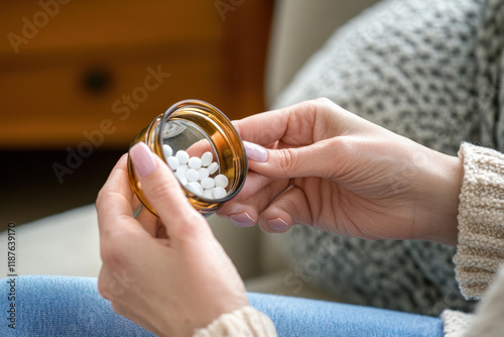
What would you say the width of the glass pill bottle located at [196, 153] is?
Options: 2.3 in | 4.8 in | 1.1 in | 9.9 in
2.3 in
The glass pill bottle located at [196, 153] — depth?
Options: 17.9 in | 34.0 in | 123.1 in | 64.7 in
17.9 in
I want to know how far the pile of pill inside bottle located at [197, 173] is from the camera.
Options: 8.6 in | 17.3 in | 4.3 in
17.3 in
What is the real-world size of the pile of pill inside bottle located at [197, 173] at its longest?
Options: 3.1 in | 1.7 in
1.7 in
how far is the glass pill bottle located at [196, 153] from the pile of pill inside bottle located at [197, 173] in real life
0.8 in
